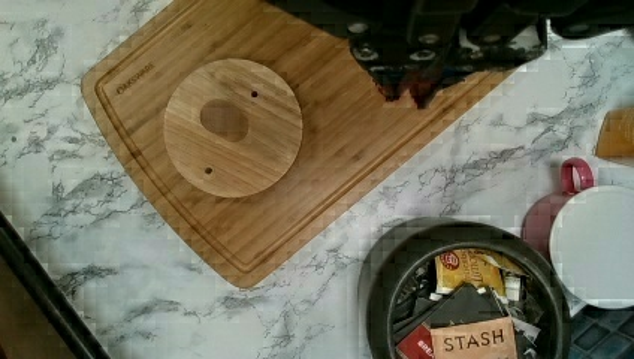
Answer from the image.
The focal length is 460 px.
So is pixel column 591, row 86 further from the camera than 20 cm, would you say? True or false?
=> true
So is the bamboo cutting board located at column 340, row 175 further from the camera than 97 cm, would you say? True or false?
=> false
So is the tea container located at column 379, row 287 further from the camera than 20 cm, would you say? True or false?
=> true
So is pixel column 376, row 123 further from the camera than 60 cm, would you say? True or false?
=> false
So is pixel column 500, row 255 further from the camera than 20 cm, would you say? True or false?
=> true
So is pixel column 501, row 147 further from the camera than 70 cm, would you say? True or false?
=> false
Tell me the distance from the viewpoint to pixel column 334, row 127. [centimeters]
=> 49.4
